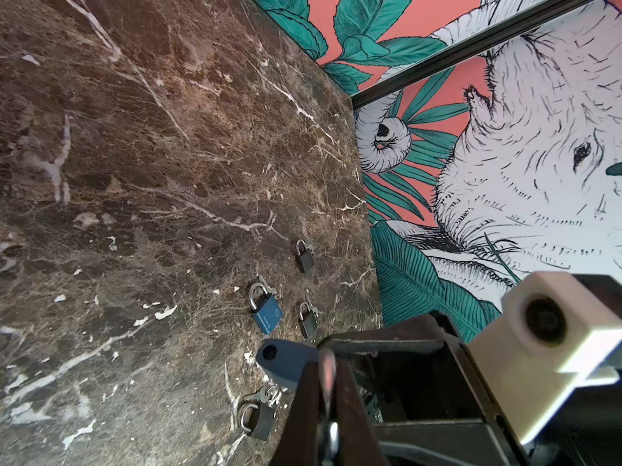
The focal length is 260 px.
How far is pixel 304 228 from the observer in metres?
0.474

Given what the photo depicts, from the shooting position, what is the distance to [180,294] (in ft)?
0.925

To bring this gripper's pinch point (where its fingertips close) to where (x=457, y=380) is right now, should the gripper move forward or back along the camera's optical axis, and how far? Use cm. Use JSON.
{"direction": "forward", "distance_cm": 5.0}

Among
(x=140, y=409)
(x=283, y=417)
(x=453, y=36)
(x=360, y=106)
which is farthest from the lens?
(x=360, y=106)

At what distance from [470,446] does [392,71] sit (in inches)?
32.02

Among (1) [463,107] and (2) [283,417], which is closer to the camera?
(2) [283,417]

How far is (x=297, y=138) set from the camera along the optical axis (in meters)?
0.499

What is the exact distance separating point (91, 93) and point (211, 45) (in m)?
0.184

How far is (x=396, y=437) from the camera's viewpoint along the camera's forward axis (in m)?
0.113

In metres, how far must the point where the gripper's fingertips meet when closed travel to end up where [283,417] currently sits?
0.338

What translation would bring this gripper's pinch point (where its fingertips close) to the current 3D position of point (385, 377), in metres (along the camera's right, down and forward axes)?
(0.046, 0.042, 0.080)

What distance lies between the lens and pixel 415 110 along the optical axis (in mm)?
727

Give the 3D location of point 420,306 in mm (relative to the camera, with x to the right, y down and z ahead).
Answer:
(307, 190, 716)

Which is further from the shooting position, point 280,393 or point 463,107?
point 463,107

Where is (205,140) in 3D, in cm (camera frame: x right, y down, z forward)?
(-13.1, -10.9, 33.3)

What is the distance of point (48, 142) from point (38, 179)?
0.097 feet

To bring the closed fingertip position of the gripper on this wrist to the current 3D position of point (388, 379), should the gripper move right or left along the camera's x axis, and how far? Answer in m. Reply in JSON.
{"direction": "right", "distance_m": 0.048}

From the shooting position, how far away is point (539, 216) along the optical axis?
22.17 inches

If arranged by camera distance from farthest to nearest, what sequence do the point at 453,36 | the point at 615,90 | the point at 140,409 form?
1. the point at 453,36
2. the point at 615,90
3. the point at 140,409

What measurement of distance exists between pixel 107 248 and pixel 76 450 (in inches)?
5.52

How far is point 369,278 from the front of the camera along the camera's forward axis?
668 mm

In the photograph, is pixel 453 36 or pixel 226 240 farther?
pixel 453 36

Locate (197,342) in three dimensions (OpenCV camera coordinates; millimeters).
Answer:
(-119, 108, 289)

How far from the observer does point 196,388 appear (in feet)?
0.923

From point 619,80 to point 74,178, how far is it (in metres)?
0.899

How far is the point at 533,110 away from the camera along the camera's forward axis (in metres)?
0.570

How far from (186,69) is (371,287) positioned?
561 millimetres
